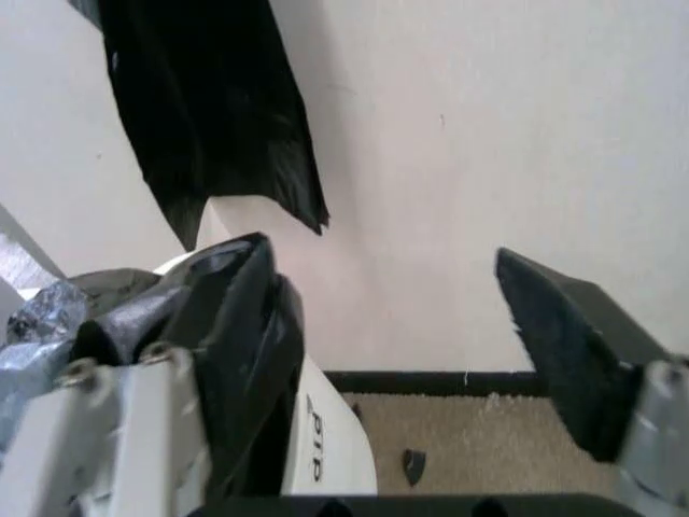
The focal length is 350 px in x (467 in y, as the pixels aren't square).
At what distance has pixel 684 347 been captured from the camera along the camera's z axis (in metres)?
0.489

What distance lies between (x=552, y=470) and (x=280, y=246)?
1.724 ft

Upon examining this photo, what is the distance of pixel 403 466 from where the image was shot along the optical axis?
64.4cm

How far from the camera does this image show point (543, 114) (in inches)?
14.13

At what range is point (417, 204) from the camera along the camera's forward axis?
0.457m

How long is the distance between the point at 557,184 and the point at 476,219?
0.093 meters

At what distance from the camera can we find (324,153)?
44.3cm

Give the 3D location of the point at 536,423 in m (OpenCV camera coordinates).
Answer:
(0.347, 0.217, 0.615)

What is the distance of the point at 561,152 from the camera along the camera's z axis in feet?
1.232

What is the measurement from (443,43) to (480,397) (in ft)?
1.658

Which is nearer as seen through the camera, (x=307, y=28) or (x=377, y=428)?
(x=307, y=28)

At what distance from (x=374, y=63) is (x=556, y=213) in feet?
0.841

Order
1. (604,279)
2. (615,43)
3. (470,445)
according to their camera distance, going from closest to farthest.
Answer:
1. (615,43)
2. (604,279)
3. (470,445)

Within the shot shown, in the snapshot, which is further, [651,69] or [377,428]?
[377,428]

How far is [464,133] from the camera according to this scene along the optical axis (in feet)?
1.274

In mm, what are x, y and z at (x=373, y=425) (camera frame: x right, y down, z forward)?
(64, 247, 695)

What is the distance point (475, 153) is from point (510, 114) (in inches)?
1.87

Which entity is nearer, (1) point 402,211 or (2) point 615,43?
(2) point 615,43

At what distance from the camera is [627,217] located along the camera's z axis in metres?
0.399

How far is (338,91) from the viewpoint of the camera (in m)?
0.393

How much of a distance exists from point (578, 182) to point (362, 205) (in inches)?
10.01

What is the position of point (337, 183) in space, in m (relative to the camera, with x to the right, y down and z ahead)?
(-0.004, -0.077, 0.466)

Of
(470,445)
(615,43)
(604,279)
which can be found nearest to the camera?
(615,43)
